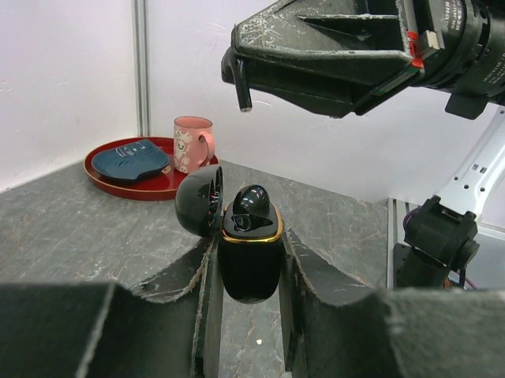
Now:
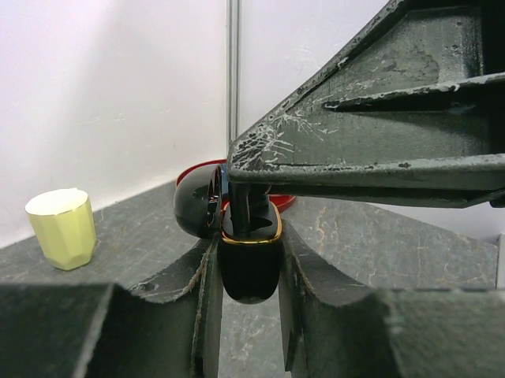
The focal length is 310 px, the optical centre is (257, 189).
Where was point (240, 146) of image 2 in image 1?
moved
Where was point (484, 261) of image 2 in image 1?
[378, 220]
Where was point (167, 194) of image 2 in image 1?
[74, 177]
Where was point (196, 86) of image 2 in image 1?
[100, 56]
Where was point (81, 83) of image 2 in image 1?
out of view
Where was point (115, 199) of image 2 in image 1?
[6, 185]
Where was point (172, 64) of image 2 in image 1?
[68, 29]
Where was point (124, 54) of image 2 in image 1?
[1, 8]
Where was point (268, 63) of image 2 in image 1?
[180, 36]
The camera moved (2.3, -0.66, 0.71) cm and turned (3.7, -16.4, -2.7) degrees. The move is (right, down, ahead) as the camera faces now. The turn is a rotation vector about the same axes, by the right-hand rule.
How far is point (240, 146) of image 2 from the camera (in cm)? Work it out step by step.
Same point in image 1: it moved, so can't triangulate
Estimated depth ≈ 9.9 cm
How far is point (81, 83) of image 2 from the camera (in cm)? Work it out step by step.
Same point in image 1: out of view, so can't triangulate
Estimated depth ≈ 59.7 cm
